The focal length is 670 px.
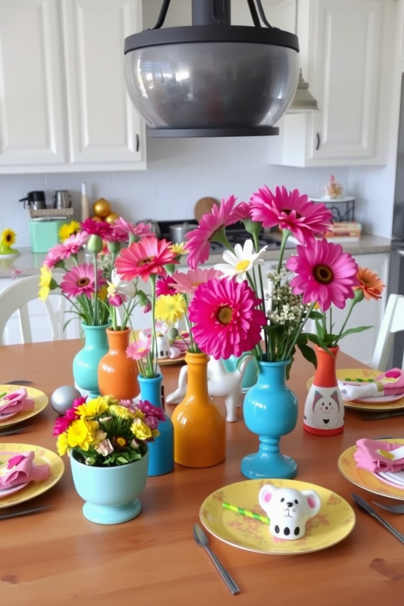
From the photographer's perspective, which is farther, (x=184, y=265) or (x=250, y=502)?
(x=184, y=265)

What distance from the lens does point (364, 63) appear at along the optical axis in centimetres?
344

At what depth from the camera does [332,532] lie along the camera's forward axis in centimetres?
106

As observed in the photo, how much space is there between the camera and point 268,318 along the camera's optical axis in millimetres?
1180

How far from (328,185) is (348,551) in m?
2.94

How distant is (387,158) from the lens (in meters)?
3.61

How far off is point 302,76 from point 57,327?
1646 mm

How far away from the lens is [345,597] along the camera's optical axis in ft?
3.04

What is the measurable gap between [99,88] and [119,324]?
6.50 feet

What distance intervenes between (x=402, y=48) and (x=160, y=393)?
9.09ft

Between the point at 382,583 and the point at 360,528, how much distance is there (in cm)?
15

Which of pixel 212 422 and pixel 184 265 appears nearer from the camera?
pixel 212 422

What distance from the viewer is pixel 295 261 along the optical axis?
1087 mm

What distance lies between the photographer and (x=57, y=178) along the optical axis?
3527 millimetres

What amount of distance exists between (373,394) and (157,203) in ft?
7.71

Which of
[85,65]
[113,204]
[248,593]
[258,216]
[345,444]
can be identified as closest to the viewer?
[248,593]

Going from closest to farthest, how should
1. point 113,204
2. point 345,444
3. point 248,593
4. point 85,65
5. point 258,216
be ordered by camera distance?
point 248,593 → point 258,216 → point 345,444 → point 85,65 → point 113,204

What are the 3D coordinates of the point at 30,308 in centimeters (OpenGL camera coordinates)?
(-79, -3, -308)

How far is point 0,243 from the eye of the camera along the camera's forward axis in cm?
316

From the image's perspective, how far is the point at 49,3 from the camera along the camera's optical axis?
2973 mm

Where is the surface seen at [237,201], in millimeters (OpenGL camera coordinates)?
(216, 619, -4086)

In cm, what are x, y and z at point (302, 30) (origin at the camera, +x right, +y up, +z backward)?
(50, 136, -334)

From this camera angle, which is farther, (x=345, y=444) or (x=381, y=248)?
(x=381, y=248)
